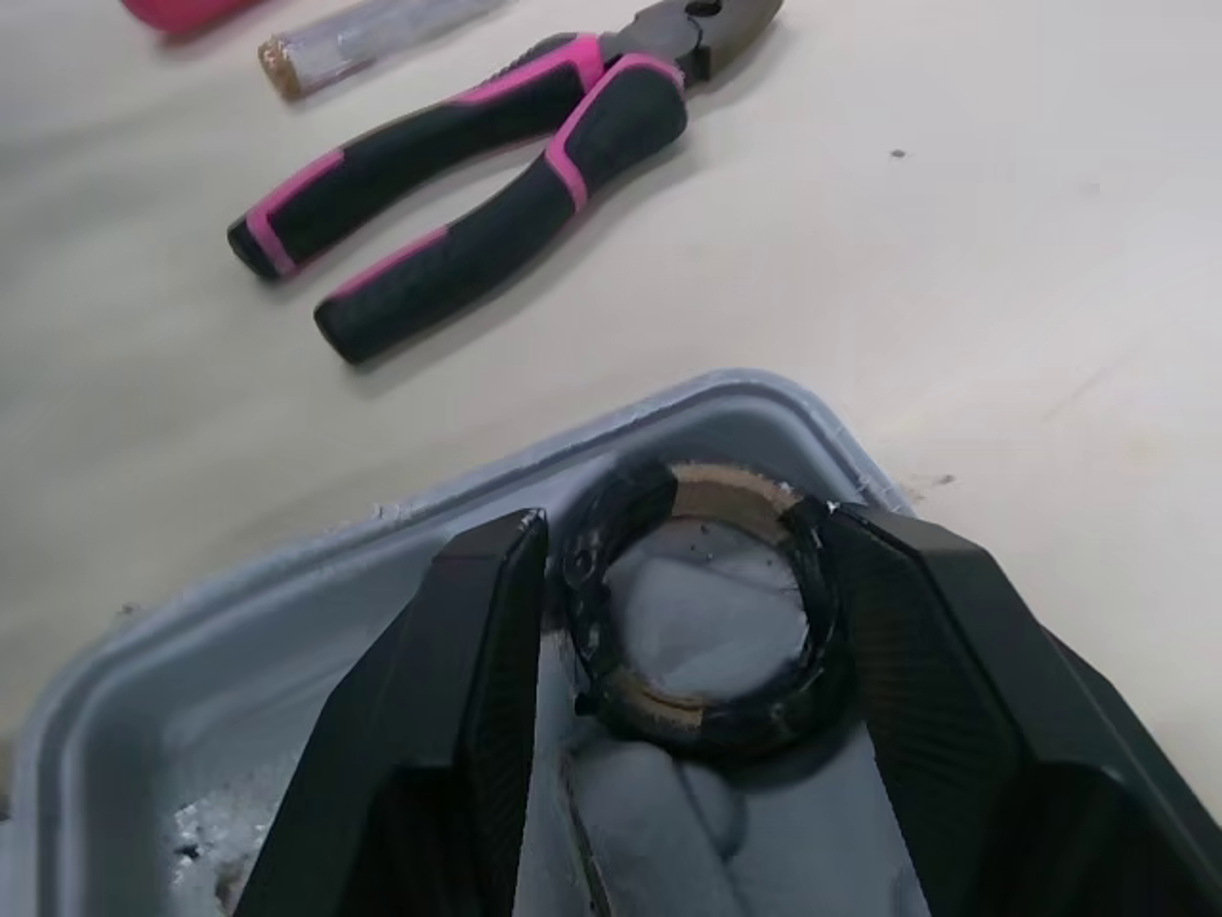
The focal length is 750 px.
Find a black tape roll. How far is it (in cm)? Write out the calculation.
Location: (804, 698)
Edge pixels: (677, 464), (730, 758)
Span in the image = sqrt((730 - 677)**2 + (758 - 464)**2) = 299 px
True span ~ 4.3 cm
Depth = focal length * true span / span in the image = 750 * 4.3 / 299 = 10.8 cm
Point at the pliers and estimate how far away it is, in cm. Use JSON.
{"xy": [604, 90], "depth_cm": 17.4}
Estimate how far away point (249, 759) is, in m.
0.11
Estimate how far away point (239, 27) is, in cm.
26.2
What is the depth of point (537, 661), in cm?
10.5
